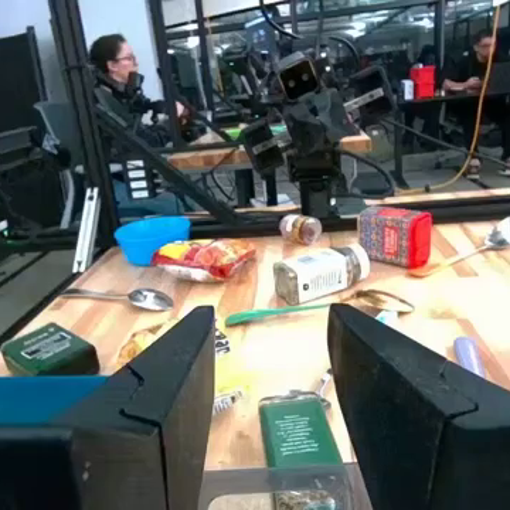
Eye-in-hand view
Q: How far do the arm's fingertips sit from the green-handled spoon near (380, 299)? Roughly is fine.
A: about 16 in
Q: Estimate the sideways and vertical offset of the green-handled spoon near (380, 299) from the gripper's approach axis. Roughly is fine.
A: right by 5 in, down by 6 in
